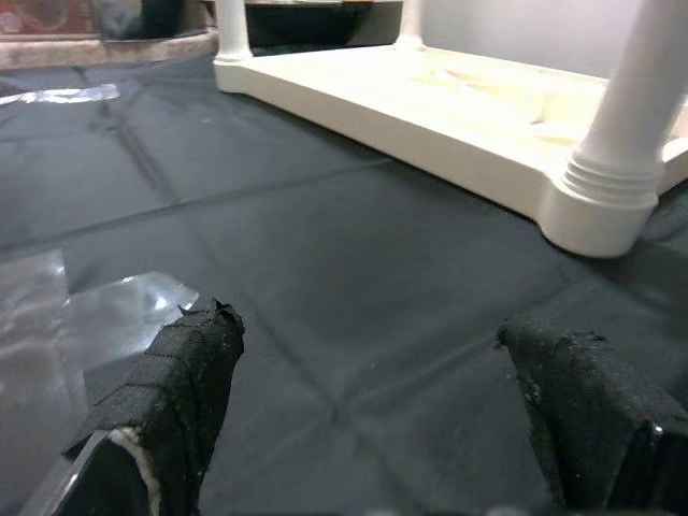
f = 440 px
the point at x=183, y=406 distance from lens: 73 mm
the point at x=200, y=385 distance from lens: 80 mm
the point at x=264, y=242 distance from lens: 255 mm
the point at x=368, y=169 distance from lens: 354 mm
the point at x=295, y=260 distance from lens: 239 mm
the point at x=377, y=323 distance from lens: 198 mm
